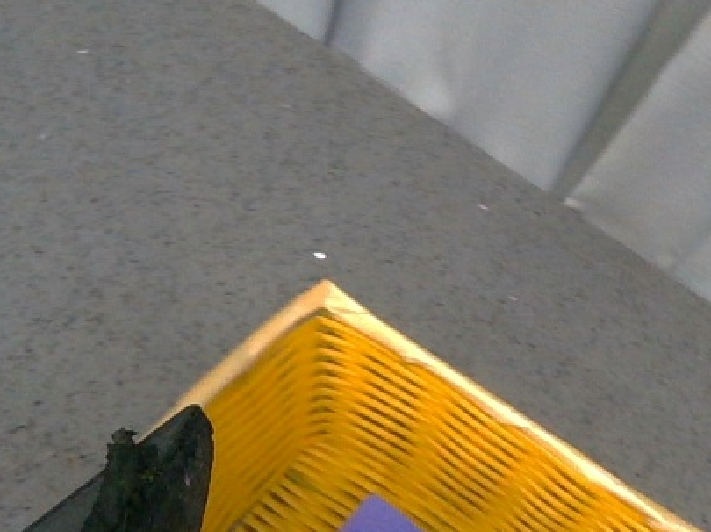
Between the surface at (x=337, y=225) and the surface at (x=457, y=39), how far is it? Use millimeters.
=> about 138 mm
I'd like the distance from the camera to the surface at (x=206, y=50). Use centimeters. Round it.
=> about 47 cm
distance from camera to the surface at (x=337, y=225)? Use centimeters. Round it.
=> about 41 cm
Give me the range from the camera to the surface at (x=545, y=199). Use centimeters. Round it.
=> about 46 cm
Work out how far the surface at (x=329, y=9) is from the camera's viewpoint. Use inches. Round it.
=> about 19 in
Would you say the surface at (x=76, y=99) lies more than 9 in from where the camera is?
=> yep
